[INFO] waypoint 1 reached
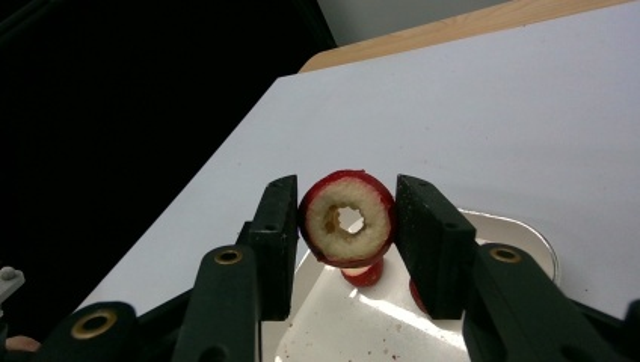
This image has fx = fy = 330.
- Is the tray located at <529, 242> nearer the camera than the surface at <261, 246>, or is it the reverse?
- That would be the surface at <261, 246>.
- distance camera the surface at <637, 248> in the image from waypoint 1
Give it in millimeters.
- 154mm, roughly.
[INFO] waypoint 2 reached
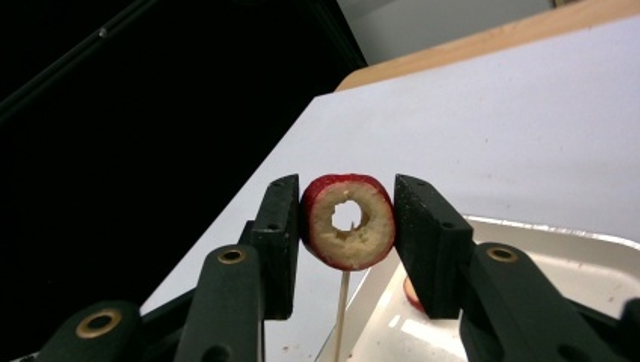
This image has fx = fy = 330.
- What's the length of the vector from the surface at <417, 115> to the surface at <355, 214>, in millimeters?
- Approximately 137mm.
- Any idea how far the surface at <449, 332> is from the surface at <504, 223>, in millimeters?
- approx 70mm
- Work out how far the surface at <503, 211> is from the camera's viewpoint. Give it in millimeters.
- The depth is 218mm.
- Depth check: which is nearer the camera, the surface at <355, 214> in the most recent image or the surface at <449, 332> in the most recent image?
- The surface at <449, 332> in the most recent image is closer to the camera.
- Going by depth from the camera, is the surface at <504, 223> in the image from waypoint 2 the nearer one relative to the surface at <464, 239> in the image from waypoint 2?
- No
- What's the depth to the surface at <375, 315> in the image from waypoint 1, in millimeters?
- That's 201mm.
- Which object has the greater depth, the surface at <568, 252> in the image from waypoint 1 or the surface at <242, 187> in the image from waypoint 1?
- The surface at <242, 187> in the image from waypoint 1 is the farther one.
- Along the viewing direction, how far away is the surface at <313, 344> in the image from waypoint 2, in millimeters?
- Estimated at 240mm.
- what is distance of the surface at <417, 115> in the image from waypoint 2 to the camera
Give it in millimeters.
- 361mm, roughly.
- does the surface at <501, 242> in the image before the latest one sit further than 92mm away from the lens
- Yes
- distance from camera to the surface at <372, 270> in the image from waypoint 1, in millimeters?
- Roughly 205mm from the viewpoint.
